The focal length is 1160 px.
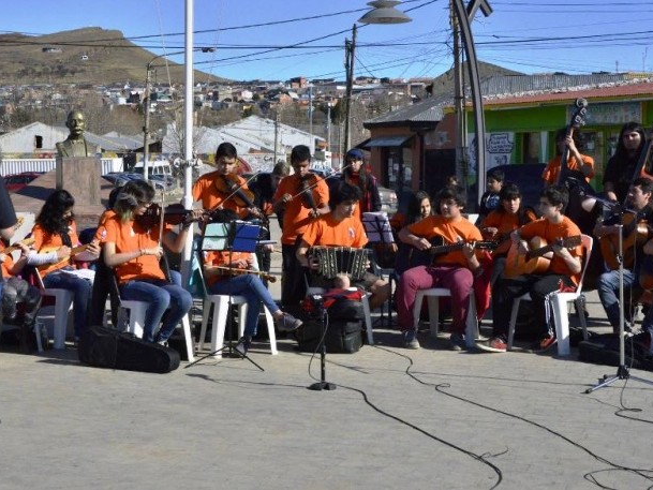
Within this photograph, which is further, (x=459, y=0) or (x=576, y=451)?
(x=459, y=0)

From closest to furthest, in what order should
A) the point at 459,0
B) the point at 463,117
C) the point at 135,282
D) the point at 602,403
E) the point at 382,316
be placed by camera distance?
the point at 602,403 < the point at 135,282 < the point at 382,316 < the point at 459,0 < the point at 463,117

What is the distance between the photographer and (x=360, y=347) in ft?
32.8

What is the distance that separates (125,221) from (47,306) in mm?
1399

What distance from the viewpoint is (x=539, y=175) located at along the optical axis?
53.1 feet

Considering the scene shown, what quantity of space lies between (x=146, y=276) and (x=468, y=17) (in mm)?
6754

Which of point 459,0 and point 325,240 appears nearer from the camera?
point 325,240

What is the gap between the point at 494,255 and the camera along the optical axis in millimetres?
10316

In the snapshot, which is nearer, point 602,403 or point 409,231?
point 602,403

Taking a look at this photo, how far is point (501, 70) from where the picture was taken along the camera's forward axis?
246ft

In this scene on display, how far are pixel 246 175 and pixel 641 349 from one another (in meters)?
5.40

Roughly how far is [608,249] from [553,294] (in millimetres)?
998

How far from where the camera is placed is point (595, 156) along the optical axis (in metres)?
34.1

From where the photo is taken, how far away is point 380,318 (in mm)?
11650

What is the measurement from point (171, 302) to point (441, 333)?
291cm

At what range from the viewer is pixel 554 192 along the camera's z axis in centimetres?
980

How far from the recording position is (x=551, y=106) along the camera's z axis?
1420 inches

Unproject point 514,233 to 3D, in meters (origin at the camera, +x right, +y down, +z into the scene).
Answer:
(1.63, -0.10, 10.08)

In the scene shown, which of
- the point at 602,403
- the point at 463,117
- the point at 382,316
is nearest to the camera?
the point at 602,403

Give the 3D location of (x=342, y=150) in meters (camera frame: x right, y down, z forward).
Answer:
(0.75, -4.38, 53.91)

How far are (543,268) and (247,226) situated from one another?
2.57 m

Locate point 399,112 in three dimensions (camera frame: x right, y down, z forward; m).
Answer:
(3.33, -6.07, 53.04)

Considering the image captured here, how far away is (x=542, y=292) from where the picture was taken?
980 cm
